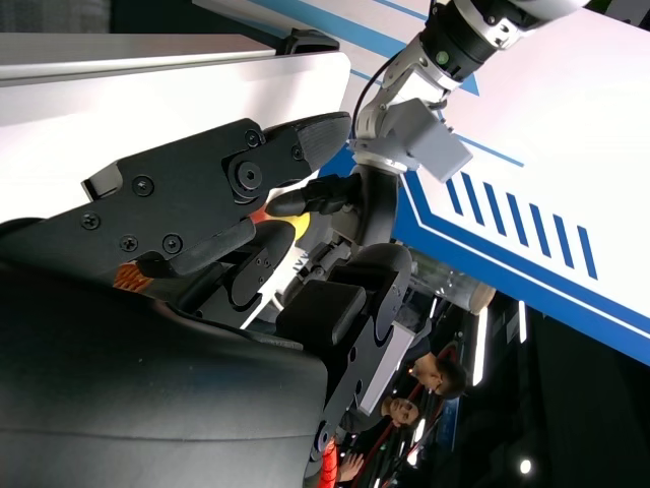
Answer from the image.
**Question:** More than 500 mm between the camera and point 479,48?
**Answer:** no

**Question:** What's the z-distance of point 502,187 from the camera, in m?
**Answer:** 1.119 m

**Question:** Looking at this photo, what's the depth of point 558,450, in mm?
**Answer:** 2971 mm

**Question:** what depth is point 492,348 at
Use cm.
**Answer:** 480.5 cm

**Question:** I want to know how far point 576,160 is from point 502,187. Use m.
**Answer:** 0.189 m

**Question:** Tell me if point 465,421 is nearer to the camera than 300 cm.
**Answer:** no

